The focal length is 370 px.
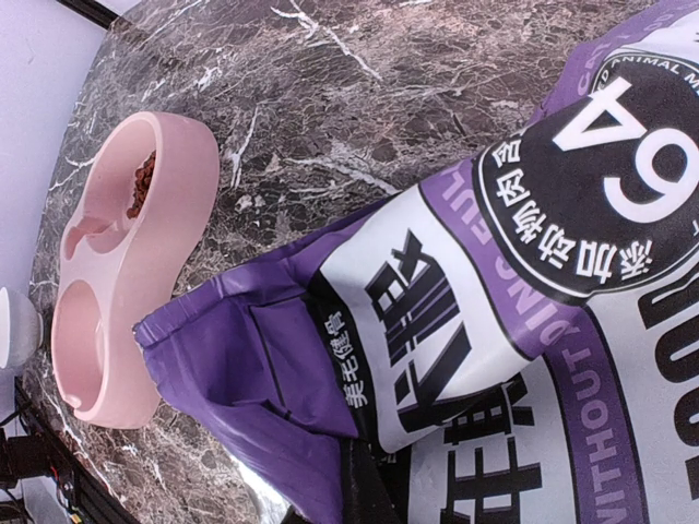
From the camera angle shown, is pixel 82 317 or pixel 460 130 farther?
pixel 82 317

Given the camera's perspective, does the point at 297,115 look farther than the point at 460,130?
Yes

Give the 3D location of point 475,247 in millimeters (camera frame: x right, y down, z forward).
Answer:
(29, -3, 76)

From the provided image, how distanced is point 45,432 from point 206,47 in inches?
21.37

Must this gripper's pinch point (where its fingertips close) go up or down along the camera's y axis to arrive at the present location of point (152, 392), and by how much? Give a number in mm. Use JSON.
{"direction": "down", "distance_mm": 57}

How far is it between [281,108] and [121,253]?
0.165 m

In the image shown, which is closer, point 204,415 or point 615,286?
point 615,286

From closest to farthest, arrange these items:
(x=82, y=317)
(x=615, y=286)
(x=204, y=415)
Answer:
1. (x=615, y=286)
2. (x=204, y=415)
3. (x=82, y=317)

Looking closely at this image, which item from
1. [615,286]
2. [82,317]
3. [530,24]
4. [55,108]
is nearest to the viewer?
[615,286]

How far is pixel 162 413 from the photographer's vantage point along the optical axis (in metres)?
0.280

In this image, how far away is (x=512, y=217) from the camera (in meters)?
0.070

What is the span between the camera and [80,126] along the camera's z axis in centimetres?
47.3

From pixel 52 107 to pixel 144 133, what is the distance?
0.441 m

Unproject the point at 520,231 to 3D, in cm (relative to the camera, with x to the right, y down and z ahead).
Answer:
(3.6, -0.6, 6.8)

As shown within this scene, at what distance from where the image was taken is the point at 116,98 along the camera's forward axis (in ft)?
1.376

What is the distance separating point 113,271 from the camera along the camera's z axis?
0.257 m

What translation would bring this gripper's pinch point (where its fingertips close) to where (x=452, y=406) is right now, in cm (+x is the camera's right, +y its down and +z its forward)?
(2.5, -2.0, -1.6)

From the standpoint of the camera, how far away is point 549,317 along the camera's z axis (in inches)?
2.38

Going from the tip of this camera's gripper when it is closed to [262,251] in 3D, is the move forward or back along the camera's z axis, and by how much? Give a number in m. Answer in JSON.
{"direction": "forward", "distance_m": 0.159}

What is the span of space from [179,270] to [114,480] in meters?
0.258

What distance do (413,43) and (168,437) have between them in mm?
363

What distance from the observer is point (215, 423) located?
0.240 feet

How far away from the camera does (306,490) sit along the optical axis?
0.064 m

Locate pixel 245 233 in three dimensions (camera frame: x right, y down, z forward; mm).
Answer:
(-68, -22, 264)

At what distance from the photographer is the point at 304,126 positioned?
0.255 m

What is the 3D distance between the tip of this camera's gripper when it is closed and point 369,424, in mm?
12

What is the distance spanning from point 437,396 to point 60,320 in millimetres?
384
